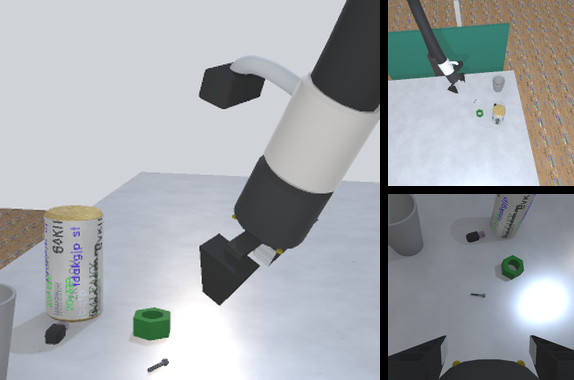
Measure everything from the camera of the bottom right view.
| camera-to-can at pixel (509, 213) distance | 256 mm |
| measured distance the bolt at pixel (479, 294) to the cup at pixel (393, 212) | 198 mm |
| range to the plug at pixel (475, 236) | 296 mm |
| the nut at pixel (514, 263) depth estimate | 290 mm |
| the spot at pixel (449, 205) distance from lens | 336 mm |
